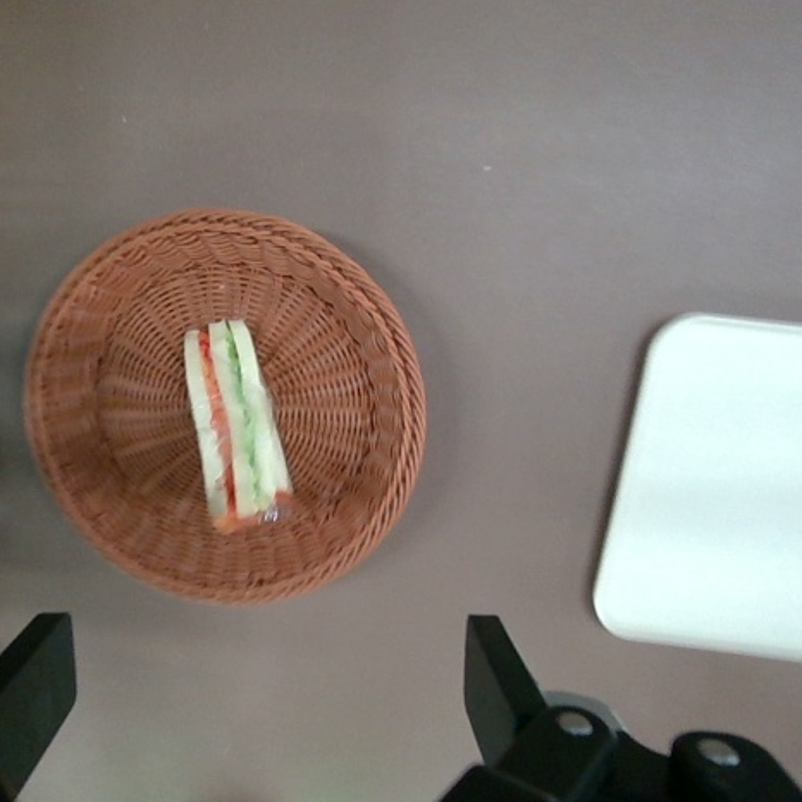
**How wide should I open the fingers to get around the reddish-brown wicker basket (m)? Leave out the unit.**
0.291

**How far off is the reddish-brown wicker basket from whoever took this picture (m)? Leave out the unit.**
0.532

